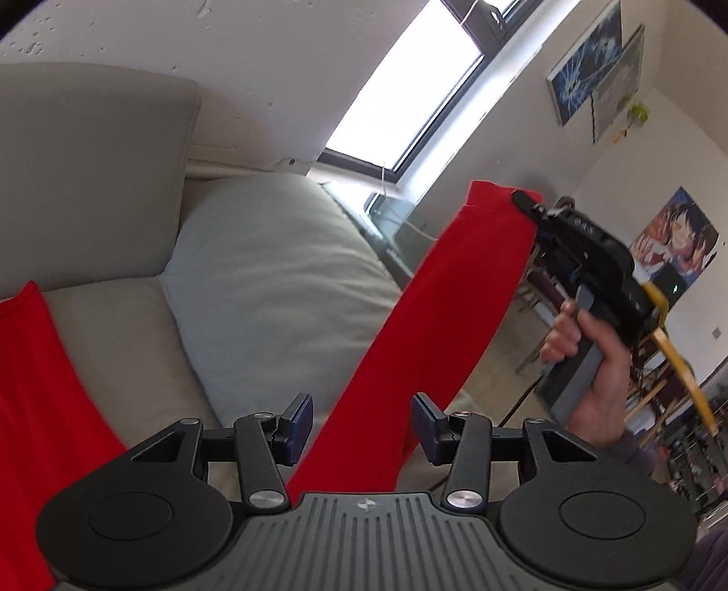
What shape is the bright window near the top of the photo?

It looks like a slanted four-sided panel with straight edges.

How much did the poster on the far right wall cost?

The photo can't show what the poster cost, so I can't tell.

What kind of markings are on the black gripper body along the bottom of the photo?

It has a band of parallel ridges in the middle and a thin oval outline on each side.

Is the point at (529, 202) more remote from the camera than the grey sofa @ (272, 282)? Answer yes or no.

no

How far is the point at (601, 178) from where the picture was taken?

2.079 m

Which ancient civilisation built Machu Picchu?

The Inca

